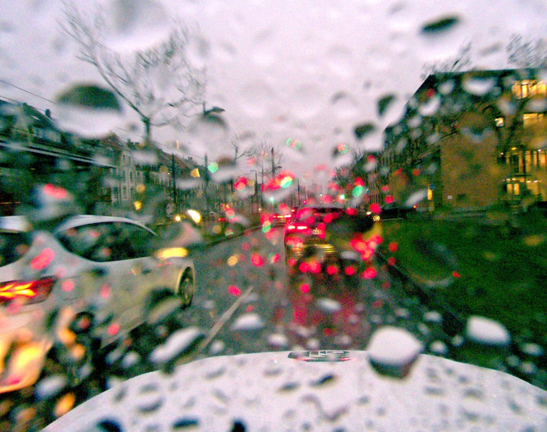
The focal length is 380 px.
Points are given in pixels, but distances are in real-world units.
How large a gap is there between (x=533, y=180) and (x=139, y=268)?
4749cm

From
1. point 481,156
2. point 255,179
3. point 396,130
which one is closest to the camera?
point 396,130

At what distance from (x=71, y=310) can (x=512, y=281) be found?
6.08 meters

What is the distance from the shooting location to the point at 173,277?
17.0ft

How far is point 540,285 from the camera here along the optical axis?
5275 mm

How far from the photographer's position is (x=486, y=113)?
13293 millimetres

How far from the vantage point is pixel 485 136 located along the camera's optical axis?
118 feet

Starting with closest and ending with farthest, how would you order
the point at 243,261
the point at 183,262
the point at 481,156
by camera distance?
the point at 183,262, the point at 243,261, the point at 481,156

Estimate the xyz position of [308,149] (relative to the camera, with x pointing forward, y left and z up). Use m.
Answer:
(8.28, -0.80, 1.46)

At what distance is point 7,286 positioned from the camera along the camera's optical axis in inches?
108

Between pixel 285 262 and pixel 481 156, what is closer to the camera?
pixel 285 262

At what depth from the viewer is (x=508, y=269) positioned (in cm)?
674

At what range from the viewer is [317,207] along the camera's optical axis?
864cm

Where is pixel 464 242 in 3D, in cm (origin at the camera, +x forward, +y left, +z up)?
(1076, -573, -79)

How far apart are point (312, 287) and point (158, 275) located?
434cm

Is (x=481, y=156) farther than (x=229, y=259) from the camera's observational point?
Yes

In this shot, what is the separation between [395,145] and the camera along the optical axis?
80.1ft

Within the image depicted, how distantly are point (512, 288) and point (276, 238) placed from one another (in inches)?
187

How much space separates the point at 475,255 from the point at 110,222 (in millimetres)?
7643

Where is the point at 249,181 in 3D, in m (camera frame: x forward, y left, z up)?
(32.46, 1.81, 2.95)

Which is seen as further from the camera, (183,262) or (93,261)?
(183,262)

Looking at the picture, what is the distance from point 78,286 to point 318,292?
5.67 m

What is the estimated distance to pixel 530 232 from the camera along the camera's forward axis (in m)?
11.4
